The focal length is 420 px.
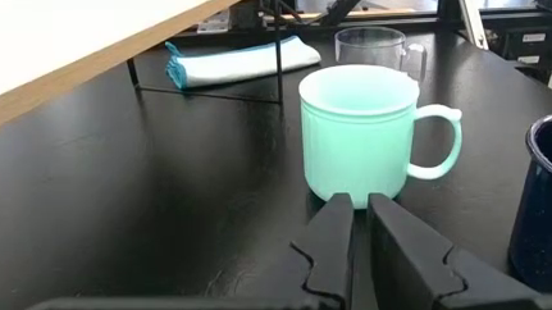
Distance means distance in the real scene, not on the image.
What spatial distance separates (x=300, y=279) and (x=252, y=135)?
36.3 cm

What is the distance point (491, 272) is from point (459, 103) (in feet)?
1.432

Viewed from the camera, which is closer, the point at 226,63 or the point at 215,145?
the point at 215,145

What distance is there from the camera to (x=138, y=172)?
38.0 centimetres

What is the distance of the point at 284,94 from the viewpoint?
0.507 m

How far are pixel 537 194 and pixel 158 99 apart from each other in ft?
1.385

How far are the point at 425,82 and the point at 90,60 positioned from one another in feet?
1.326

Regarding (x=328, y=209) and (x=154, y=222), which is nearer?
(x=328, y=209)

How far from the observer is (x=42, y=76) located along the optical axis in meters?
0.197

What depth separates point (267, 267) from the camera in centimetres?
27.3

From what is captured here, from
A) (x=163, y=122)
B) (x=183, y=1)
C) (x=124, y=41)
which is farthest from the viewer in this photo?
(x=163, y=122)

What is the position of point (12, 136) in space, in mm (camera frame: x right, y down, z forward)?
(-268, -20, 453)

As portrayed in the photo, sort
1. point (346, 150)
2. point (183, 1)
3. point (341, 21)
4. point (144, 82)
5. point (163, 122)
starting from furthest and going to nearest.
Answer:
point (341, 21), point (144, 82), point (163, 122), point (183, 1), point (346, 150)

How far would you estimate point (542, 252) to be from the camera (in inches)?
8.35

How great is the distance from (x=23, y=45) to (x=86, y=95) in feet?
1.021

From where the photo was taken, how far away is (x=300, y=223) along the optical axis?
30.6cm

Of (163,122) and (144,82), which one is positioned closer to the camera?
(163,122)

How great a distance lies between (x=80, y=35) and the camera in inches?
9.85

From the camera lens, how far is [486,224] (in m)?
0.285

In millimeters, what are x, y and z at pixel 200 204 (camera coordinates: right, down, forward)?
(-58, 38, 335)

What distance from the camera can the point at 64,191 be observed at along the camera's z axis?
1.195 feet

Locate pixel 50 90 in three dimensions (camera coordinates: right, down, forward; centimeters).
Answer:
(-10.3, -3.0, 20.1)
